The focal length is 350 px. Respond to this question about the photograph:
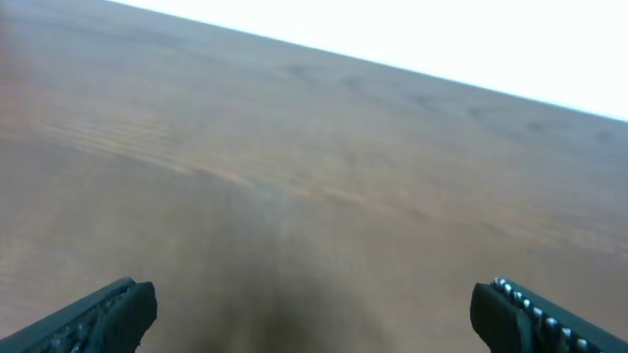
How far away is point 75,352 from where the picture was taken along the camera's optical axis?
7.1 centimetres

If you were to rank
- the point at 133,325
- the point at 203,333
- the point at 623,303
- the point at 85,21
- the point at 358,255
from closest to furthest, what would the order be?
the point at 133,325, the point at 203,333, the point at 358,255, the point at 623,303, the point at 85,21

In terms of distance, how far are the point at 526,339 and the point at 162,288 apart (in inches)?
9.53

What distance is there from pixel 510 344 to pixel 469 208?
0.324 meters

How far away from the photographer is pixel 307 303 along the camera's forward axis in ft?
0.887

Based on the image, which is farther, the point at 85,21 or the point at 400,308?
the point at 85,21

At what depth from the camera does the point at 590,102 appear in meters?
0.643

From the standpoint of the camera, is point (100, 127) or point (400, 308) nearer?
point (400, 308)

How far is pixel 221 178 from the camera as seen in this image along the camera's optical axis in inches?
13.51

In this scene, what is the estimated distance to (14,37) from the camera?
0.444 metres

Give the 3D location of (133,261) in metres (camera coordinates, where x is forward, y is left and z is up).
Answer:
(0.265, 0.138, -0.065)

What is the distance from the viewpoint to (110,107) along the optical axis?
1.260ft

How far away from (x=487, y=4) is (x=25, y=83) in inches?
25.15

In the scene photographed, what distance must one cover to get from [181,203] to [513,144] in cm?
45.5

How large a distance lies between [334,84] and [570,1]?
15.42 inches

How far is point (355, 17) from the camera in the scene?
1.877ft

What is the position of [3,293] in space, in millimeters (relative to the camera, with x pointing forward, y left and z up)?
(232, 207, -78)

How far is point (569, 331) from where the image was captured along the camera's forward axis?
6.7 cm

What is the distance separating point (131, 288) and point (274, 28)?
576 millimetres

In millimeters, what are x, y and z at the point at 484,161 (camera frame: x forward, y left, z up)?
(455, -224, 20)

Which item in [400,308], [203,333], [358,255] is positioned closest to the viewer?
[203,333]

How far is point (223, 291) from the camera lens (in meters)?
0.263
